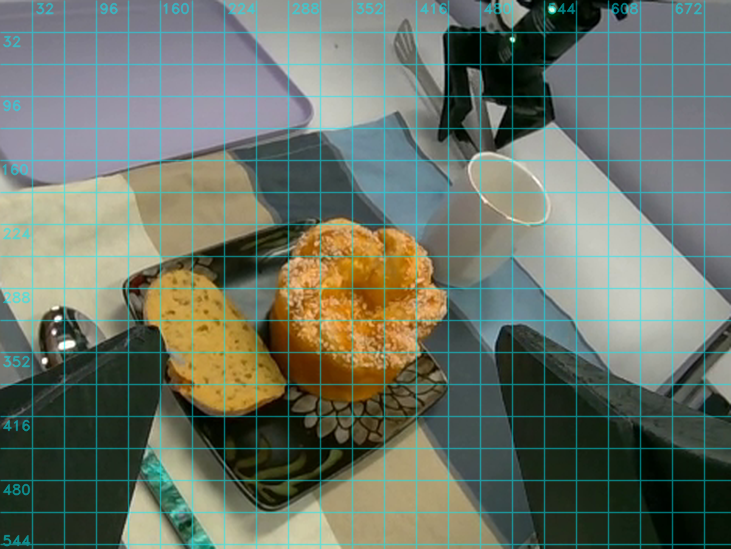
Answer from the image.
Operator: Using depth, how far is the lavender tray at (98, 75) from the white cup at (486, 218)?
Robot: 0.377 m
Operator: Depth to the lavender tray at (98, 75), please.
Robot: 0.555 m
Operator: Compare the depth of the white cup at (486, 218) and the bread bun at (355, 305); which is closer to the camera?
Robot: the bread bun
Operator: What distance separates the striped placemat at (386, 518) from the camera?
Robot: 0.413 m
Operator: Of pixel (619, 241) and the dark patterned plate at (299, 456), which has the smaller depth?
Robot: the dark patterned plate at (299, 456)
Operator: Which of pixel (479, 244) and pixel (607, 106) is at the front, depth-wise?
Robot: pixel (479, 244)
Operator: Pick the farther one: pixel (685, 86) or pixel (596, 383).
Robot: pixel (685, 86)
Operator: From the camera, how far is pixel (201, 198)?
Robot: 0.511 m
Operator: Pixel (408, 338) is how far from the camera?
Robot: 0.407 m
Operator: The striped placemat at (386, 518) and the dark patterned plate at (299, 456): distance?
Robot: 0.073 m
